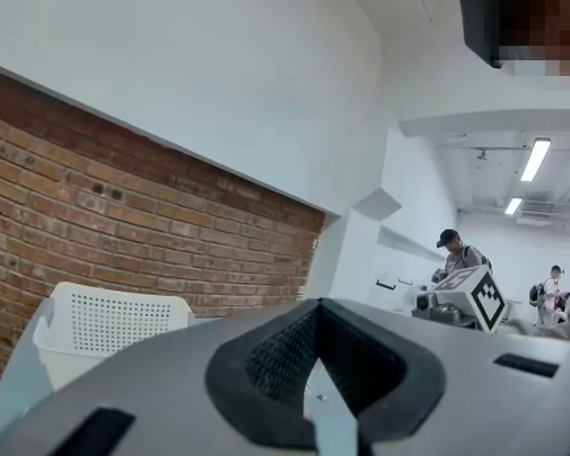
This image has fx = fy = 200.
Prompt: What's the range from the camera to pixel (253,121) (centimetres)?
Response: Depth: 73.0 centimetres.

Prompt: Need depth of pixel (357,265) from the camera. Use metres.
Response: Close to 1.249 metres.

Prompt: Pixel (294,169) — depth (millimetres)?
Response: 889 millimetres from the camera.

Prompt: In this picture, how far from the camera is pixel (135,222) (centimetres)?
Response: Its depth is about 66.9 centimetres.

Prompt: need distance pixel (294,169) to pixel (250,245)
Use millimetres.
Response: Roughly 425 millimetres in a straight line.

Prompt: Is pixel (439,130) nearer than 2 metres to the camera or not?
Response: Yes.

